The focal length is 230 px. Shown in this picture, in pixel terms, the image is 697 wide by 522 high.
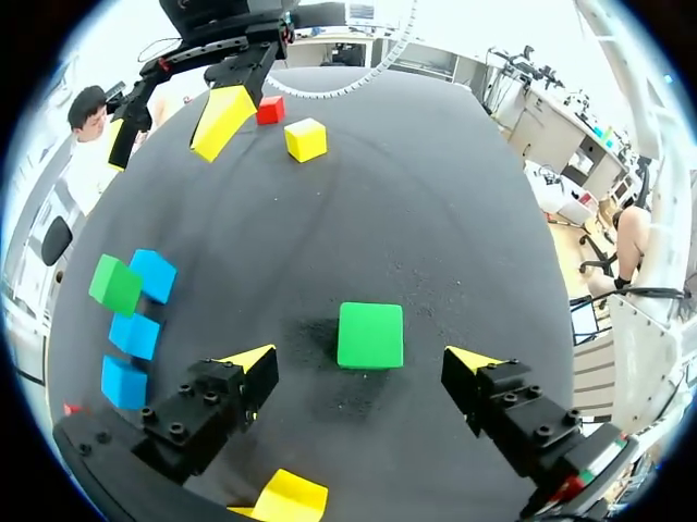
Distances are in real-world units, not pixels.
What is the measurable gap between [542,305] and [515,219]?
9.0 cm

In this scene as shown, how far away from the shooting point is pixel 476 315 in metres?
0.14

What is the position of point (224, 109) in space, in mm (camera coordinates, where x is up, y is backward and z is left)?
(76, -77, 65)

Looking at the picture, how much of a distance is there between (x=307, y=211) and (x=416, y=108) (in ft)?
0.85

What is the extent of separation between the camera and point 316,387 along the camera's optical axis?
117 mm

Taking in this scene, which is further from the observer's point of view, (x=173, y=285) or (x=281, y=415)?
(x=173, y=285)

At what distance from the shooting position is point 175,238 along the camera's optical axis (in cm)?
15.8

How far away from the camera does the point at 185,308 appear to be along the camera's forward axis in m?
0.13

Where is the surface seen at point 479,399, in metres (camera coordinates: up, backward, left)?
(-0.049, -0.065, -0.044)

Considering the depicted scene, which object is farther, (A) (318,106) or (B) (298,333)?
(A) (318,106)

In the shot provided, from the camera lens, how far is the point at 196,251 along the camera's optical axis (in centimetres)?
15.3

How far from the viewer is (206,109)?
0.07 m

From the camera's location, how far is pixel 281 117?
246 millimetres

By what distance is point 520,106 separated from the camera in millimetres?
1267

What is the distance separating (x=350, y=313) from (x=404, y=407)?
0.07m

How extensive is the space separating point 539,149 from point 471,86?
133.7 cm

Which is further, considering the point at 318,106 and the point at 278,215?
the point at 318,106

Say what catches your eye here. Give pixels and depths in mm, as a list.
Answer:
- green cube (369, 335): 106 mm
